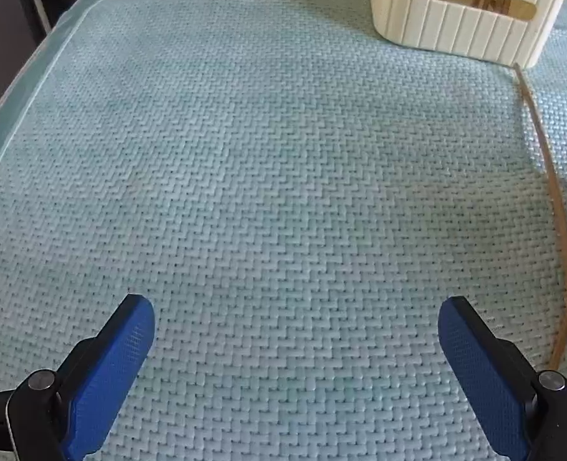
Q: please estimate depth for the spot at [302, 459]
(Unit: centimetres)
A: 13.9
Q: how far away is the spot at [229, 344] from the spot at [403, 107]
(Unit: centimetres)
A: 18.9
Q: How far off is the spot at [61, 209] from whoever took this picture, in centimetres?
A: 20.3
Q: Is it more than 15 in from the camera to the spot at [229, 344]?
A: No.
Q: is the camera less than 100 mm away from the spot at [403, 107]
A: No.
